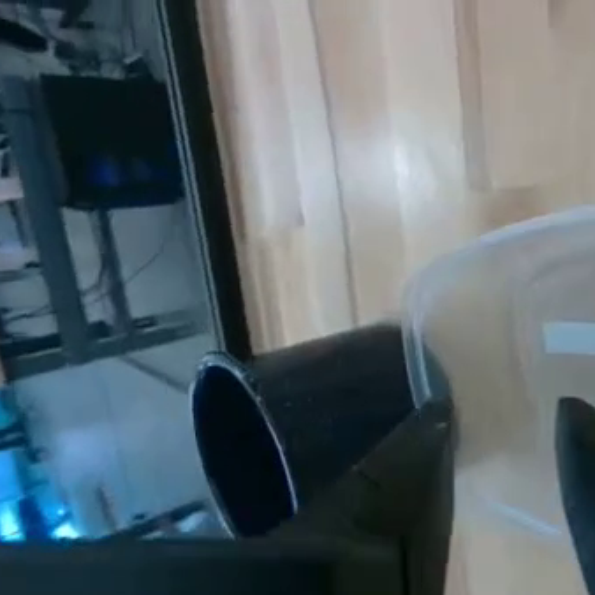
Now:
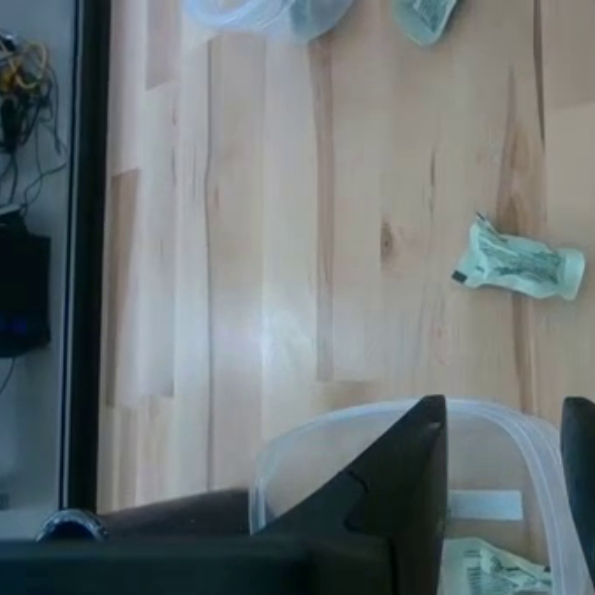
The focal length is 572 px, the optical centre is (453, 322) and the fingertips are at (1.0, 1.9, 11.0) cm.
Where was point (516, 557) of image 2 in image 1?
out of view
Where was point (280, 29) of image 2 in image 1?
out of view
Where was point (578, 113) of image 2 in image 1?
out of view
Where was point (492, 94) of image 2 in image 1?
out of view
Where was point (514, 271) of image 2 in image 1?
out of view
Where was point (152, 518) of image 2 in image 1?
[298, 363]
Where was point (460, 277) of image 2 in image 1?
out of view
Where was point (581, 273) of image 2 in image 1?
out of view
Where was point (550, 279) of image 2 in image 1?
out of view
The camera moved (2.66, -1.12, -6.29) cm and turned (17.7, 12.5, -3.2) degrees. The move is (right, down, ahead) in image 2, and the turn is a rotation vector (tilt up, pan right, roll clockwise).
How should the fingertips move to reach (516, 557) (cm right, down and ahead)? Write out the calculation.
In image 1: out of view, so can't triangulate
Depth by eye: about 22.3 cm
Right of the camera = (x - centre x) * depth / focal length = (516 - 453) * 22.3 / 572 = 2.5 cm
Down from the camera = (y - centre y) * depth / focal length = (557 - 322) * 22.3 / 572 = 9.2 cm
From the fingertips = (right, down, depth) - fingertips = (2.5, 9.2, 22.3) - (1.0, 1.9, 11.0) = (1.5, 7.3, 11.3) cm
Between the fingers? no
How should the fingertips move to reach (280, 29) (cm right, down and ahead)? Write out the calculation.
In image 1: out of view, so can't triangulate
Depth by eye: about 29.0 cm
Right of the camera: about -8.9 cm
Down from the camera: about -15.0 cm
From the fingertips = (right, down, depth) - fingertips = (-8.9, -15.0, 29.0) - (1.0, 1.9, 11.0) = (-9.9, -16.9, 18.0) cm
Between the fingers? no
